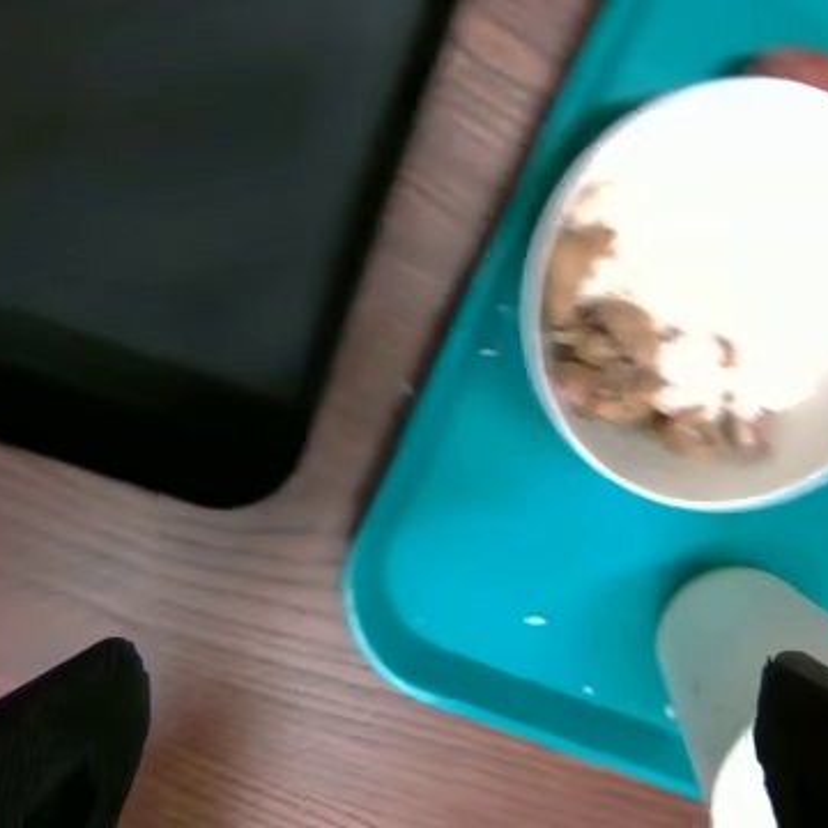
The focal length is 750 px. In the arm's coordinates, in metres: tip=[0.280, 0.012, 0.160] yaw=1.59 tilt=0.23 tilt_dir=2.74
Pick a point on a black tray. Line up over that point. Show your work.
Black tray: pixel (51, 187)
Going straight down, the gripper lands at: (405, 395)
Error right in the image: about -0.110 m
Error up in the image: about 0.067 m
Image right, in the arm's axes = (cos(yaw), sin(yaw)) = (cos(1.59), sin(1.59)) = (-0.019, 1.000)
Image up, in the arm's axes = (-sin(yaw), cos(yaw)) = (-1.000, -0.019)
Move = error right * image right + error up * image up = -0.110 * (-0.019, 1.000) + 0.067 * (-1.000, -0.019) = (-0.065, -0.111) m
New position = tip + move = (0.280, 0.012) + (-0.065, -0.111) = (0.215, -0.099) m
Length of the move = sqrt((-0.065)^2 + (-0.111)^2) = 0.129 m
Already lined up (within 0.02 m)? 0.129 >= 0.02, so no
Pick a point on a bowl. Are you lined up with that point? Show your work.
Bowl: pixel (787, 182)
Going straight down, the gripper lands at: (405, 395)
Error right in the image: about 0.112 m
Error up in the image: about 0.071 m
Image right, in the arm's axes = (cos(yaw), sin(yaw)) = (cos(1.59), sin(1.59)) = (-0.019, 1.000)
Image up, in the arm's axes = (-sin(yaw), cos(yaw)) = (-1.000, -0.019)
Move = error right * image right + error up * image up = 0.112 * (-0.019, 1.000) + 0.071 * (-1.000, -0.019) = (-0.073, 0.111) m
New position = tip + move = (0.280, 0.012) + (-0.073, 0.111) = (0.207, 0.123) m
Length of the move = sqrt((-0.073)^2 + 0.111^2) = 0.133 m
Lined up (within 0.02 m)? 0.133 >= 0.02, so no
